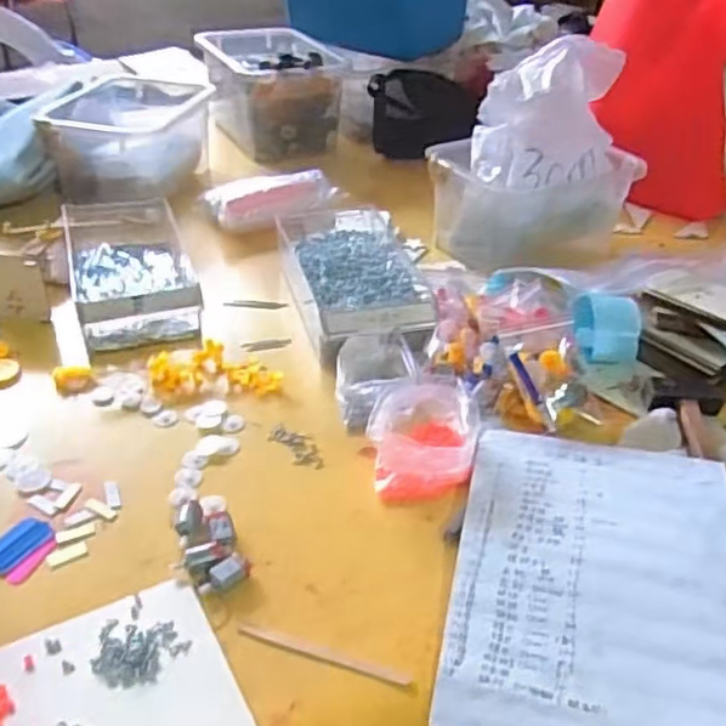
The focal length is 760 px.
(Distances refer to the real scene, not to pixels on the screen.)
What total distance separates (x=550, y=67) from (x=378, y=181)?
46.4 centimetres

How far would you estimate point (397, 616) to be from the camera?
1.737ft

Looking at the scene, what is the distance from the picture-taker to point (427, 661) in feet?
1.637

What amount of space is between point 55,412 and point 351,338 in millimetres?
289

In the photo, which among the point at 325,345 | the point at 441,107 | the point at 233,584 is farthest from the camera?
the point at 441,107

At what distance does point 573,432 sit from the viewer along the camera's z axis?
70.0cm

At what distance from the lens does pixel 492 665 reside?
496 mm

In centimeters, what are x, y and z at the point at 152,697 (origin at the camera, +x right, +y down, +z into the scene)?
(-13.1, 20.8, 47.1)

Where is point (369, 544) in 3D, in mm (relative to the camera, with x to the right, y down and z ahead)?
(5, 140, 584)

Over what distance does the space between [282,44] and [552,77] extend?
0.694m

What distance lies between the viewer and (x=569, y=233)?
0.984m

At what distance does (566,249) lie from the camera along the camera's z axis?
997mm

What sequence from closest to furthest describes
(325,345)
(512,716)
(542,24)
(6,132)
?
1. (512,716)
2. (325,345)
3. (6,132)
4. (542,24)

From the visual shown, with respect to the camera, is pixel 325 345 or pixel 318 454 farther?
pixel 325 345

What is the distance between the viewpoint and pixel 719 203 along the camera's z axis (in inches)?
46.01

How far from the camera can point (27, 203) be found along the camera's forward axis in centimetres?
100.0

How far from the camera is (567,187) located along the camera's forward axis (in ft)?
2.953

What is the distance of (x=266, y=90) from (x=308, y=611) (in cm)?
89.8

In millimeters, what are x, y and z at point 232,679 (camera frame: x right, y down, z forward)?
(-83, 202, 484)

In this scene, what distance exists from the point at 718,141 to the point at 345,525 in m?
0.871

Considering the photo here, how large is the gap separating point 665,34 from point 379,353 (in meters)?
0.615

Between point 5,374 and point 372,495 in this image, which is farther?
point 5,374

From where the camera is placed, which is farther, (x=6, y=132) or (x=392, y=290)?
(x=6, y=132)
